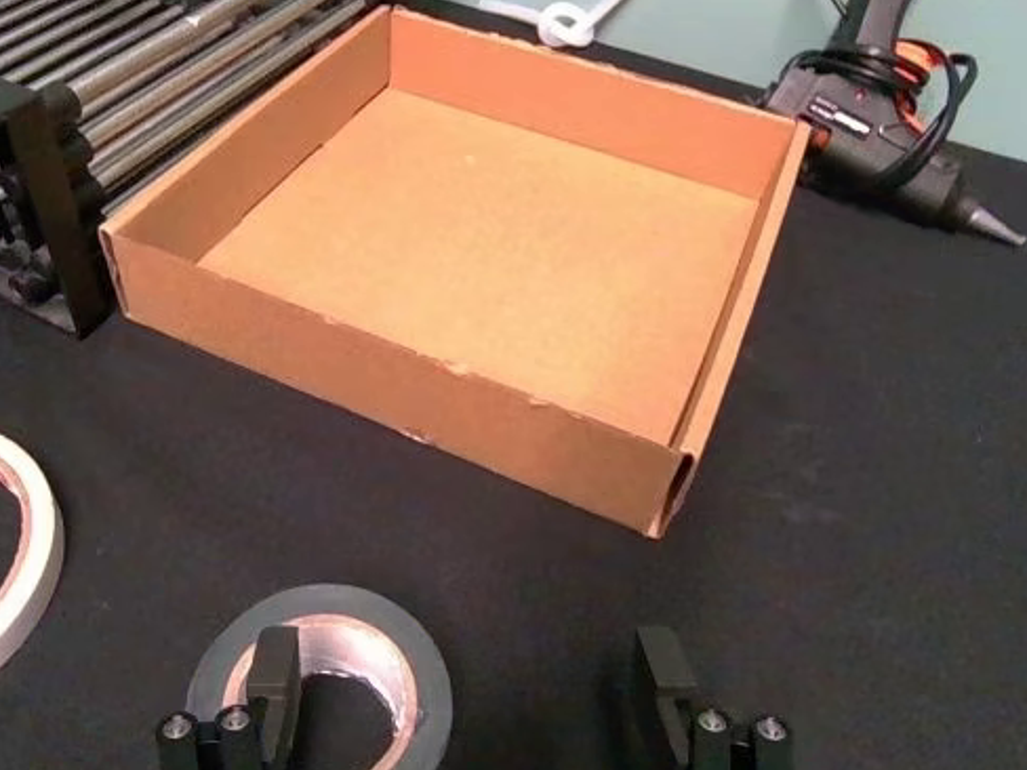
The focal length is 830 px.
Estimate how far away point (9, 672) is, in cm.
21.0
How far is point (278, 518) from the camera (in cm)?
24.5
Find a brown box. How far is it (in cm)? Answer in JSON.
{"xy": [487, 242], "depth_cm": 33.7}
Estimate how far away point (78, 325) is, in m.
0.28
